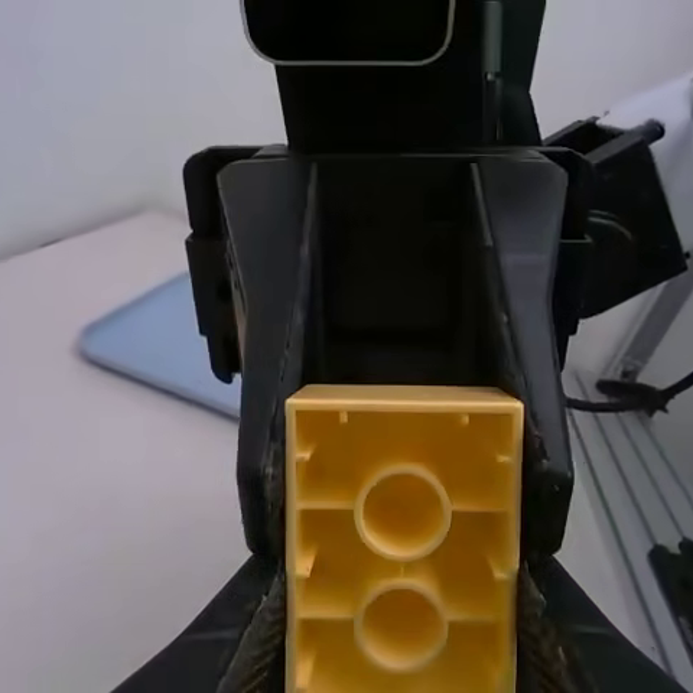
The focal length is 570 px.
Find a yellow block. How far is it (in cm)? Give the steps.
Location: (403, 475)
Opposite edges: (288, 539), (517, 539)
Size in the image = 517 - 288 = 229 px
Actual size ≈ 3.1 cm
Depth = focal length * actual size / size in the image = 570 * 3.1 / 229 = 7.7 cm
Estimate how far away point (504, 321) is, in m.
0.09
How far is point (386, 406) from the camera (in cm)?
7.5
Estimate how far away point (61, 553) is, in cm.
32.4
